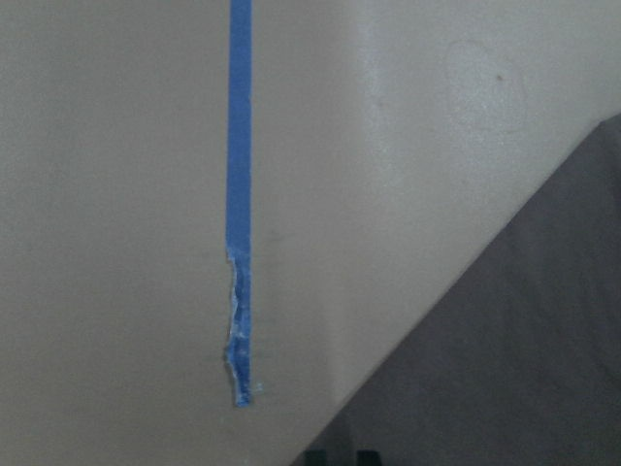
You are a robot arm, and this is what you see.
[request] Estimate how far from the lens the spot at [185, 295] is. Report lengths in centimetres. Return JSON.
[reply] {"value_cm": 17.6}
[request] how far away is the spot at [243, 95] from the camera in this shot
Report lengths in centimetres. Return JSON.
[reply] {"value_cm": 20.0}
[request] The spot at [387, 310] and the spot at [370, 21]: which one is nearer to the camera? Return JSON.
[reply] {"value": "spot at [387, 310]"}
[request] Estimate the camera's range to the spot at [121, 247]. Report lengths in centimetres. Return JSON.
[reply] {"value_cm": 17.8}
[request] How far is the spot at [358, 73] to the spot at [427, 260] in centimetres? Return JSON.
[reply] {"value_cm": 9.1}
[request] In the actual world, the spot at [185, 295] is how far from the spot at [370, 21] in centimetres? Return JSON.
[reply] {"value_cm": 15.2}
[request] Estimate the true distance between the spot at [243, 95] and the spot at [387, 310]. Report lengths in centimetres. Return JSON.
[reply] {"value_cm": 11.2}
